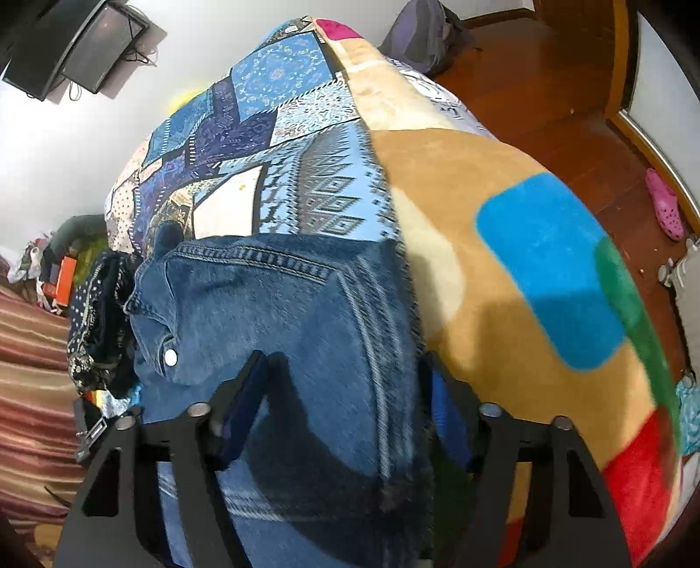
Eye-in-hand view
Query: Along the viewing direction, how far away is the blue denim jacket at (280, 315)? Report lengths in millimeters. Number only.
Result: 144
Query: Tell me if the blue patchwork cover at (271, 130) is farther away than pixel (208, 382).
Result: Yes.
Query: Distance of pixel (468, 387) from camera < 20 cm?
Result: Yes.
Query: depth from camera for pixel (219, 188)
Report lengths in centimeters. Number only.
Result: 20.7
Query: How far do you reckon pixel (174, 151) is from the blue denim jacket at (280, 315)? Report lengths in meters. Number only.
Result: 0.555
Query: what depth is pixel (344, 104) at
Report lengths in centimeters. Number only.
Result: 32.2
